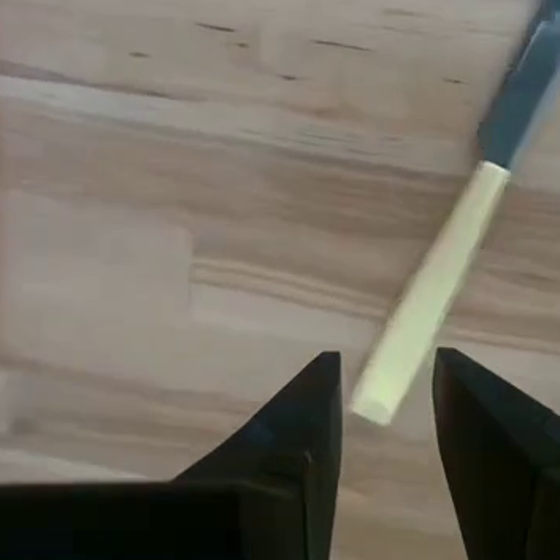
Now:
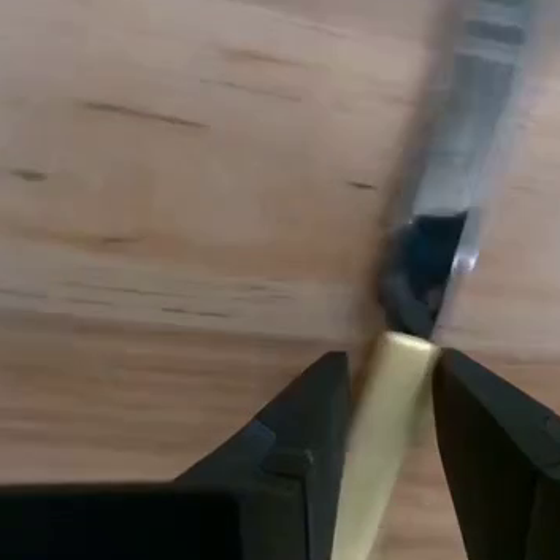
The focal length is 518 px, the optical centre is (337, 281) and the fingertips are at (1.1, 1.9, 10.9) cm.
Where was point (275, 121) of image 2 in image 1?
[410, 47]
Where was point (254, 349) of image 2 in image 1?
[390, 175]
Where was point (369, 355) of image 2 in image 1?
[462, 182]
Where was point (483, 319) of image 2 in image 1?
[538, 165]
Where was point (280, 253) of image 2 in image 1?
[409, 120]
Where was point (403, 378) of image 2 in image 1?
[484, 193]
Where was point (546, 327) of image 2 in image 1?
out of view
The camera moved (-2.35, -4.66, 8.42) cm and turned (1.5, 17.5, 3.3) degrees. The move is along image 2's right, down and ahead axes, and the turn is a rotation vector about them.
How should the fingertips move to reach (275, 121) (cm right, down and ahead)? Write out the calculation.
Match in image 1: (410, 47)
Lens distortion: small
With the camera's turn undone = (410, 47) rotated by (-1.5, -17.5, -3.3) degrees = (237, 62)
Parallax in y = 62 - 121 = -59 px
Pixels from centre = 62 - 281 = -219 px
Depth = (focal length × move down - pixels from centre × move ahead) / parallax = (518 × (-4.66) - (-219) × 8.42) / (-59) = (-2413.88 - (-1843.98)) / (-59) = -569.9 / (-59) = 9.7 cm
Right of the camera = (x - centre x) × depth / focal length = (275 - 337) × 9.7 / 518 = -1.2 cm
Down from the camera = (y - centre y) × depth / focal length = (121 - 281) × 9.7 / 518 = -3.0 cm
From the fingertips = (right, down, depth) - fingertips = (-1.2, -3.0, 9.7) - (1.1, 1.9, 10.9) = (-2.3, -4.9, -1.2) cm
Between the fingers? no
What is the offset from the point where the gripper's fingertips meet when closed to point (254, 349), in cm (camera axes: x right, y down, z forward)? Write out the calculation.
Match in image 1: (390, 175)
Lens distortion: small
With the camera's turn undone = (390, 175) rotated by (-1.5, -17.5, -3.3) degrees = (224, 189)
Parallax in y = 189 - 349 = -160 px
Pixels from centre = 189 - 281 = -92 px
Depth = (focal length × move down - pixels from centre × move ahead) / parallax = (518 × (-4.66) - (-92) × 8.42) / (-160) = (-2413.88 - (-774.64)) / (-160) = -1639.24 / (-160) = 10.2 cm
Right of the camera = (x - centre x) × depth / focal length = (254 - 337) × 10.2 / 518 = -1.6 cm
Down from the camera = (y - centre y) × depth / focal length = (349 - 281) × 10.2 / 518 = 1.3 cm
From the fingertips = (right, down, depth) - fingertips = (-1.6, 1.3, 10.2) - (1.1, 1.9, 10.9) = (-2.7, -0.6, -0.7) cm
Between the fingers? maybe
